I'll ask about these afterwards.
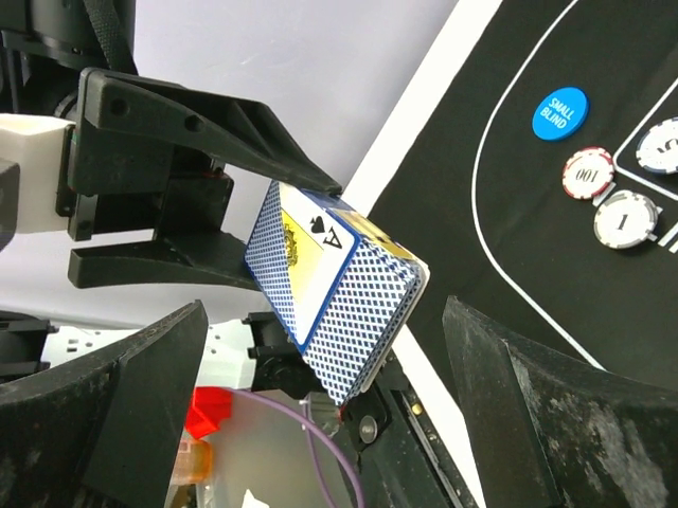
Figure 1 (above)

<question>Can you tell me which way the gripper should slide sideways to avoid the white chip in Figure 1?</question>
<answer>left</answer>
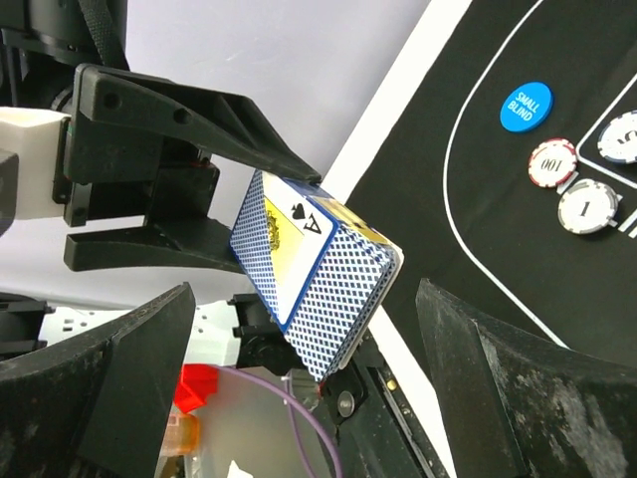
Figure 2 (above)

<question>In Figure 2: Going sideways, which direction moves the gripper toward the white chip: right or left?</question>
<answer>right</answer>
